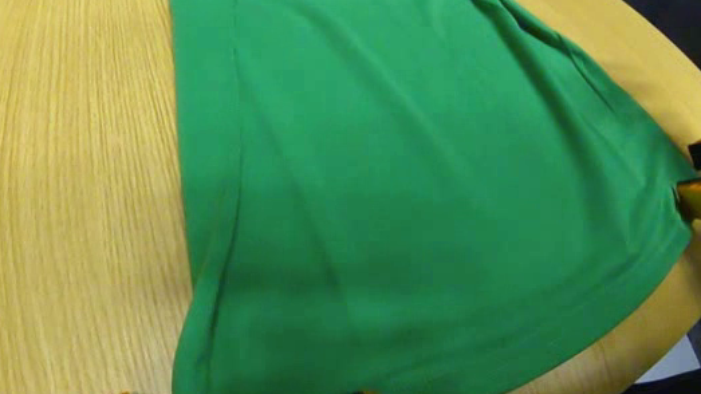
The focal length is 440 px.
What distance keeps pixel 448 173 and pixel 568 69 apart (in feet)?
0.566

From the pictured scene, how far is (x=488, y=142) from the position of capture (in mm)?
216

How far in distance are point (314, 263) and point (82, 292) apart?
0.090 m

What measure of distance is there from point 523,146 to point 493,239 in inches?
2.77

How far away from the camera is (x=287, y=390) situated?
0.435 ft

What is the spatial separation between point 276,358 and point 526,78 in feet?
0.794

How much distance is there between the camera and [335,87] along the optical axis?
0.694 feet

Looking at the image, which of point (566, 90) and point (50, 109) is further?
point (566, 90)

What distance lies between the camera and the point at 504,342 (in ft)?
0.530

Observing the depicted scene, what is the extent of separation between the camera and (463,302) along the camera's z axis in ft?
0.542

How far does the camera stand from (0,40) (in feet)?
0.674

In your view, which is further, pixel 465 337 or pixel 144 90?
pixel 144 90

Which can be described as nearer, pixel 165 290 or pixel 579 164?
pixel 165 290

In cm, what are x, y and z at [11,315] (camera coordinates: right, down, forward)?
(-12.8, 4.9, 12.0)

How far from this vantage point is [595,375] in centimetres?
16.6

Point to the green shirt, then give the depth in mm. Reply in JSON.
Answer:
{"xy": [396, 190], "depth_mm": 187}

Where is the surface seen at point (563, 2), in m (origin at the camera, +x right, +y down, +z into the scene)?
(0.251, -0.250, 0.393)

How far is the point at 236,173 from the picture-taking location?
0.173 metres
